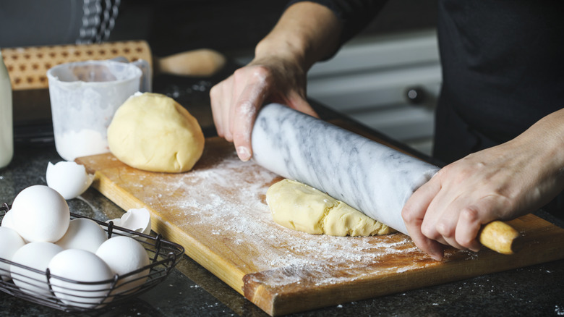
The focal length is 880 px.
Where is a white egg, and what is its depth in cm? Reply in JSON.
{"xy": [80, 273], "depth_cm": 70.3}
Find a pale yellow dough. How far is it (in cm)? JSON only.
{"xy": [318, 211], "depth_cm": 87.3}
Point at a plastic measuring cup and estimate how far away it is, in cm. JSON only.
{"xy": [87, 103], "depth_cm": 102.6}
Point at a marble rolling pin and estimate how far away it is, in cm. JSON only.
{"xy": [349, 168], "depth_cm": 87.8}
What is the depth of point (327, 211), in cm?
88.1
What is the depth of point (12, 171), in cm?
103.5
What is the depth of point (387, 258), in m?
0.827
